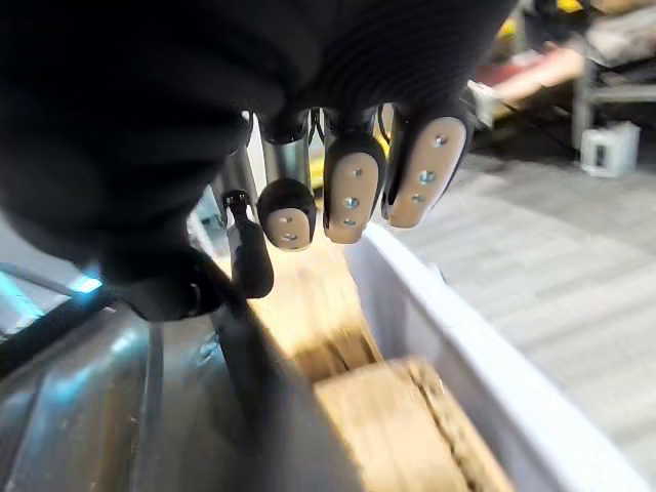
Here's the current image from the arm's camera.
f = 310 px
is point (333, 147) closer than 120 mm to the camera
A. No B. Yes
B

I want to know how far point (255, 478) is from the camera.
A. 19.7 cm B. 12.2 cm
B

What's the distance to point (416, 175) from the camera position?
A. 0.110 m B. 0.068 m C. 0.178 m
A

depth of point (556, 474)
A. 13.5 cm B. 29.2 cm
A

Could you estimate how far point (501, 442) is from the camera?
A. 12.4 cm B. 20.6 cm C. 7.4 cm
A

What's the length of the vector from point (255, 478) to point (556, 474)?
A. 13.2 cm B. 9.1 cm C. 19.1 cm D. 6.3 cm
A

